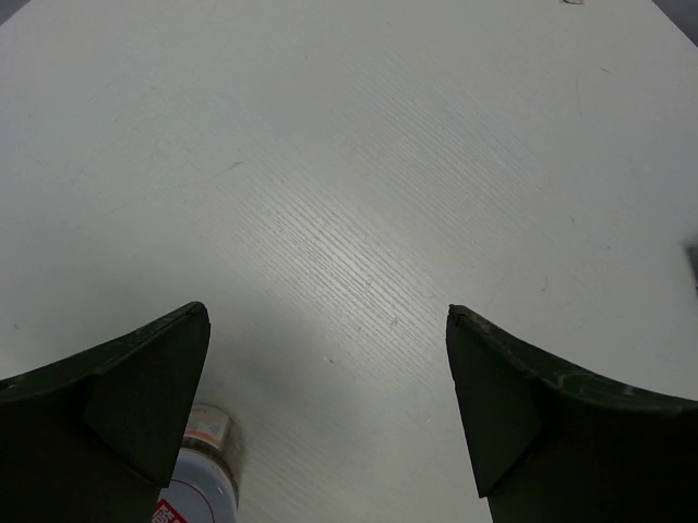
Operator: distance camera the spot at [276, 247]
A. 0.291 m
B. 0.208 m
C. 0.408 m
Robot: A. 0.291 m
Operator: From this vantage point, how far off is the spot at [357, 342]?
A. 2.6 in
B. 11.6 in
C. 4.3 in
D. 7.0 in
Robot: B. 11.6 in
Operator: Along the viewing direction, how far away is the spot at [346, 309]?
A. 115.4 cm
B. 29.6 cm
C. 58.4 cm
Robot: B. 29.6 cm
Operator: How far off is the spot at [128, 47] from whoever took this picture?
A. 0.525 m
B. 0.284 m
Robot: B. 0.284 m
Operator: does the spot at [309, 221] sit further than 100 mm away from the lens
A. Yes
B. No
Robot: A. Yes
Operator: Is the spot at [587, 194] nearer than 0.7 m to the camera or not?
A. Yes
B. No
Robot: A. Yes
